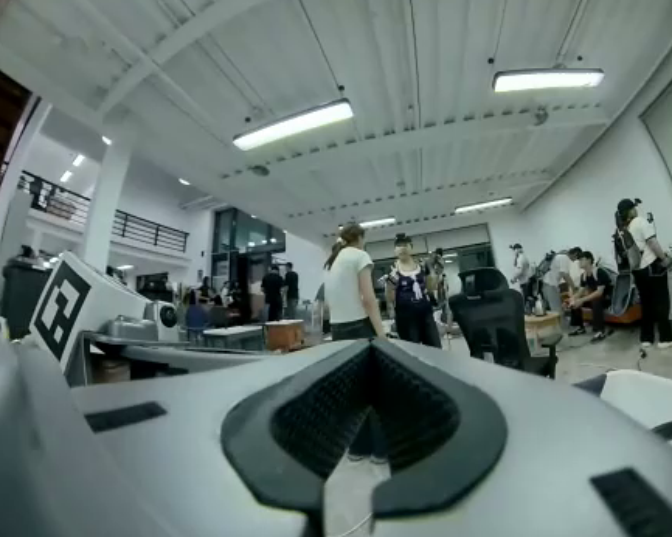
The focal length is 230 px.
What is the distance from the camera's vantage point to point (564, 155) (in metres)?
2.674

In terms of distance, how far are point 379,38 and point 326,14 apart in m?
0.457

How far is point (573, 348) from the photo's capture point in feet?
6.572

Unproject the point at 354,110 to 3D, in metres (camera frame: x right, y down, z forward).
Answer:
(0.155, -1.644, 2.117)

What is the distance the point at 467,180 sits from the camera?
150.99 inches

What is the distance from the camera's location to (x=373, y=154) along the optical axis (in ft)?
8.413

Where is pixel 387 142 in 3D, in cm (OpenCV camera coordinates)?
(58.8, -150.5, 248.9)

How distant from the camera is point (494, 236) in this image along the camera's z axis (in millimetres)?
4233

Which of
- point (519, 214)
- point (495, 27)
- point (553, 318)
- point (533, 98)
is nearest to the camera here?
point (495, 27)

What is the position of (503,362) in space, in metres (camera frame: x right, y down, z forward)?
(0.967, 0.605, 1.179)

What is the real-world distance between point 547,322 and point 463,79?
9.909 ft

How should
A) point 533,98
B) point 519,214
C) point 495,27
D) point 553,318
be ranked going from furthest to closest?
point 519,214 > point 553,318 > point 533,98 > point 495,27

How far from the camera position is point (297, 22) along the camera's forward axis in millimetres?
1147

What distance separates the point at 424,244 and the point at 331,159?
296.6 centimetres

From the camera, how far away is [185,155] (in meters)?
2.678

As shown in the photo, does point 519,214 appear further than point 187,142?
Yes

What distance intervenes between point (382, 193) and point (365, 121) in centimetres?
203.2

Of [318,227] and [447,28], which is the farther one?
[318,227]

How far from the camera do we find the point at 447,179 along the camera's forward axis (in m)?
3.761

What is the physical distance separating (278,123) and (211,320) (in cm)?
332.2

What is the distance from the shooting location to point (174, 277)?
6.056 metres

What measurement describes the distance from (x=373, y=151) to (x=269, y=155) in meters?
1.385

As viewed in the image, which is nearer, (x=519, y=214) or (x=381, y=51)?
(x=381, y=51)
